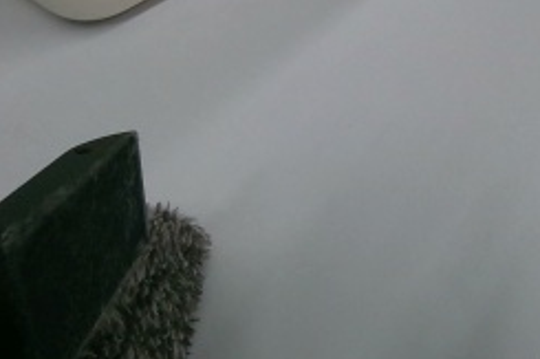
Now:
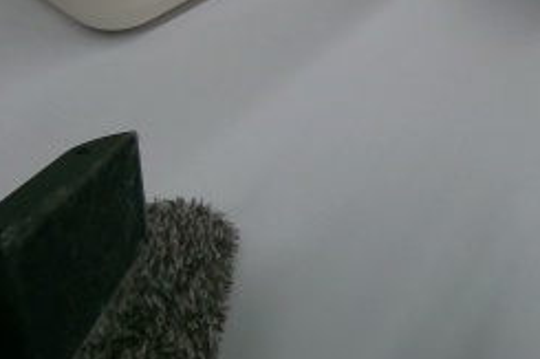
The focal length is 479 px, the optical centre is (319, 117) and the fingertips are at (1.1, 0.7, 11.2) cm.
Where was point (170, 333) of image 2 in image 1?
[130, 352]
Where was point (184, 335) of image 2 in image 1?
[144, 354]
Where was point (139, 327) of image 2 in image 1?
[96, 346]
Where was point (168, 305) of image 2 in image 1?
[128, 320]
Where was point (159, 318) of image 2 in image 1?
[118, 335]
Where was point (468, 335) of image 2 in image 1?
[458, 342]
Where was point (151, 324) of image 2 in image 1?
[109, 342]
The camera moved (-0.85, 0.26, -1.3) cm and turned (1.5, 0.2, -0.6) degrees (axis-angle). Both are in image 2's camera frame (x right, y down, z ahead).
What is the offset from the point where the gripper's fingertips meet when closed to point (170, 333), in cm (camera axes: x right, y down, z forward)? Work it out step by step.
In image 1: (130, 352)
Lens distortion: small
Without the rotation = (130, 352) rotated by (-1.5, -0.2, 0.6) degrees = (123, 366)
Shift in x = 123 - 170 = -47 px
Pixels from centre = 123 - 319 = -196 px
Depth = (focal length * move right - pixels from centre * move ahead) / shift = (479 * (-0.85) - (-196) * (-1.3)) / (-47) = (-407.15 - 254.8) / (-47) = -661.95 / (-47) = 14.1 cm
Right of the camera = (x - centre x) * depth / focal length = (170 - 319) * 14.1 / 479 = -4.4 cm
Down from the camera = (y - centre y) * depth / focal length = (333 - 117) * 14.1 / 479 = 6.4 cm
From the fingertips = (right, down, depth) - fingertips = (-4.4, 6.4, 14.1) - (1.1, 0.7, 11.2) = (-5.5, 5.7, 2.9) cm
Would the fingertips close on that exact spot? no
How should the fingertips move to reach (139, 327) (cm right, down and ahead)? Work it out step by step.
In image 1: (96, 346)
Lens distortion: small
Without the rotation = (96, 346) rotated by (-1.5, -0.2, 0.6) degrees = (89, 360)
Shift in x = 89 - 139 = -50 px
Pixels from centre = 89 - 319 = -230 px
Depth = (focal length * move right - pixels from centre * move ahead) / shift = (479 * (-0.85) - (-230) * (-1.3)) / (-50) = (-407.15 - 299) / (-50) = -706.15 / (-50) = 14.1 cm
Right of the camera = (x - centre x) * depth / focal length = (139 - 319) * 14.1 / 479 = -5.3 cm
Down from the camera = (y - centre y) * depth / focal length = (327 - 117) * 14.1 / 479 = 6.2 cm
From the fingertips = (right, down, depth) - fingertips = (-5.3, 6.2, 14.1) - (1.1, 0.7, 11.2) = (-6.4, 5.5, 2.9) cm
Would the fingertips close on that exact spot? no
